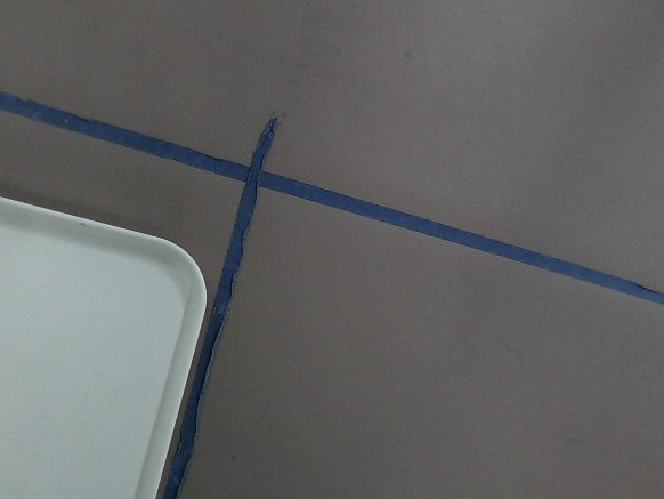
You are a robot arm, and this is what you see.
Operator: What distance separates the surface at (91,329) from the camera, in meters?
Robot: 0.287 meters
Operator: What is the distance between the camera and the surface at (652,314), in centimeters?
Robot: 39.2 centimeters
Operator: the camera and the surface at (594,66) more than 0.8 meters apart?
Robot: nope
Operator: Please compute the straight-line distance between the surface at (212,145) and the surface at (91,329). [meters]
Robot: 0.125 meters
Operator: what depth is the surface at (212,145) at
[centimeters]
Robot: 31.8 centimeters
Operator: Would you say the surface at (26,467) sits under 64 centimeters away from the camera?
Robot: yep
